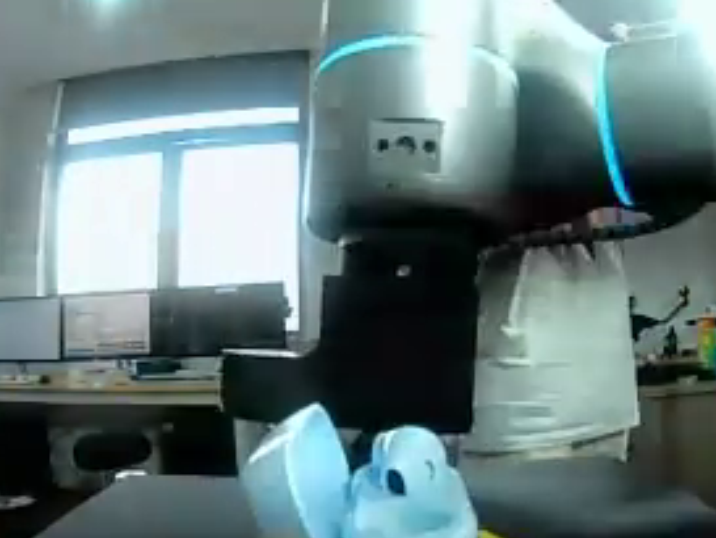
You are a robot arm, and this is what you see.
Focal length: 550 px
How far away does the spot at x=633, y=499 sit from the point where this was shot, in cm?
I'd estimate 49.2 cm.

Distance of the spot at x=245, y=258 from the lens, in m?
About 2.933 m from the camera.

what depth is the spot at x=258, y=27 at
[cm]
Looks like 273.6 cm.

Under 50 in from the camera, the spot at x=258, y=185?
no

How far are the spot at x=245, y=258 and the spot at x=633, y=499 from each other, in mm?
2618 mm

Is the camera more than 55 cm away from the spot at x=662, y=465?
yes

